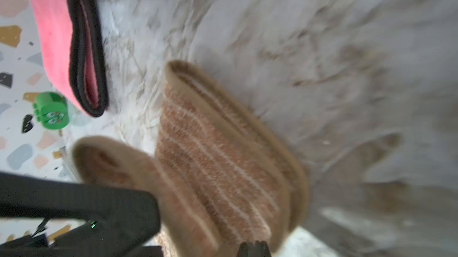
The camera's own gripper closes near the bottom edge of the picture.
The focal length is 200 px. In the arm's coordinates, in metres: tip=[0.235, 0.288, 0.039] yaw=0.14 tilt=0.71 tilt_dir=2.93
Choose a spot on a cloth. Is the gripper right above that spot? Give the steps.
Cloth: at (226, 180)
Going straight down, the gripper lands at: (282, 226)
Error right in the picture ≈ -0.021 m
Error up in the picture ≈ 0.027 m
Picture right, in the arm's axes = (cos(yaw), sin(yaw)) = (cos(0.14), sin(0.14)) = (0.990, 0.140)
Picture up, in the arm's axes = (-sin(yaw), cos(yaw)) = (-0.140, 0.990)
Move = error right × picture right + error up × picture up = -0.021 × (0.990, 0.140) + 0.027 × (-0.140, 0.990) = (-0.025, 0.024) m
Target = tip + move = (0.235, 0.288) + (-0.025, 0.024) = (0.210, 0.312) m
Length of the move = √((-0.025)² + 0.024²) = 0.035 m
Lined up (within 0.02 m)? 0.035 ≥ 0.02, so no
